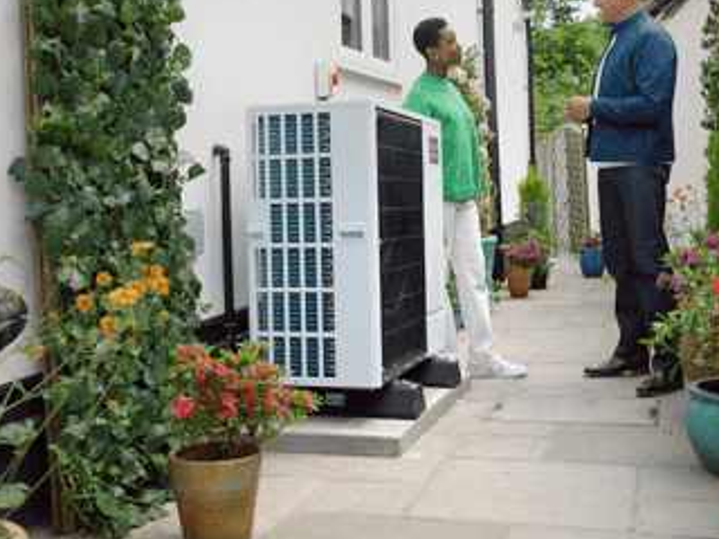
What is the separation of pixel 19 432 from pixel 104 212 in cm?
106

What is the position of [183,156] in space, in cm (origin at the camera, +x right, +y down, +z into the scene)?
(-68, -44, 385)

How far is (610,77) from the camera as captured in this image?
197 inches

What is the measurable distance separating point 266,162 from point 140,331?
1.16 meters

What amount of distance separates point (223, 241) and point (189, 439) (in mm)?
1451

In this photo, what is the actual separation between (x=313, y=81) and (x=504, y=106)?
6783mm

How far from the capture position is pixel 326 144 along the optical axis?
410 cm

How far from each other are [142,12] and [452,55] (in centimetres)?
232

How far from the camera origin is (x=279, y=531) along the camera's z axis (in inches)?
131

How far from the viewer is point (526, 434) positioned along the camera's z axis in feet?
14.5

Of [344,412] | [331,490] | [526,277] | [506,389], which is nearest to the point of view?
[331,490]

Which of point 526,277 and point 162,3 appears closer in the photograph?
point 162,3

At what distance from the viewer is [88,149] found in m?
3.17

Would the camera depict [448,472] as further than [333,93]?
No

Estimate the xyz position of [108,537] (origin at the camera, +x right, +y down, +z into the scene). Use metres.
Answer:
(-0.80, 0.85, 3.28)

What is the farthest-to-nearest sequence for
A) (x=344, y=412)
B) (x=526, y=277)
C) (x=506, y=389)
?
(x=526, y=277)
(x=506, y=389)
(x=344, y=412)

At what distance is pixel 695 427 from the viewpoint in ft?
11.6

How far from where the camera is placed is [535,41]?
91.2 feet

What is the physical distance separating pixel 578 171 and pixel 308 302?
10.5 m

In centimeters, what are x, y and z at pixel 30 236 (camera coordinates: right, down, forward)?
(-105, -11, 322)

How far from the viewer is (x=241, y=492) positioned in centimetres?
306

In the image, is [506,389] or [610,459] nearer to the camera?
[610,459]

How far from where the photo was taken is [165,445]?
135 inches
